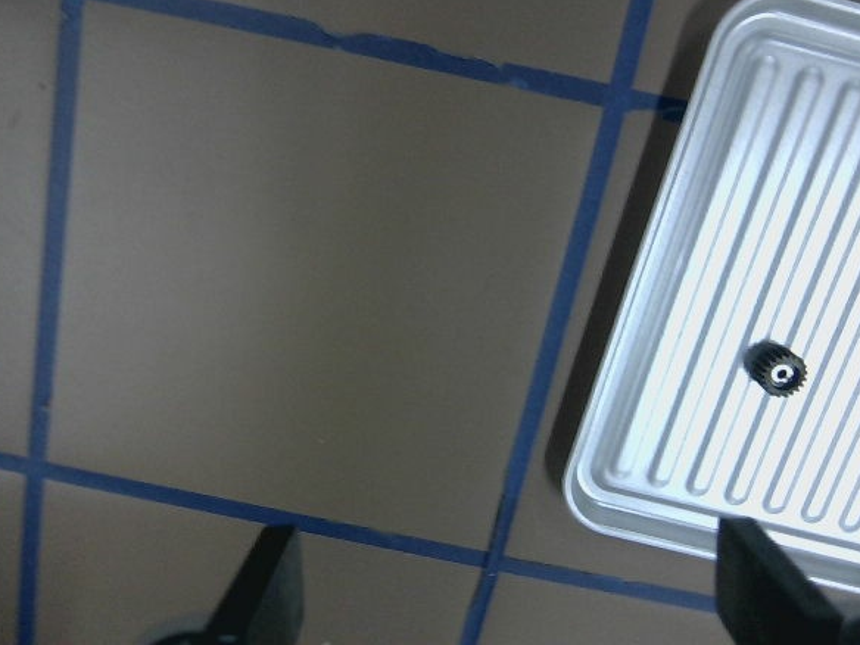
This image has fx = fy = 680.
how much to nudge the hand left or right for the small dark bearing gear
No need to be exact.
right 5 inches
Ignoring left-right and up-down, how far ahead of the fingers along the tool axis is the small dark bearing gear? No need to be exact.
6 inches
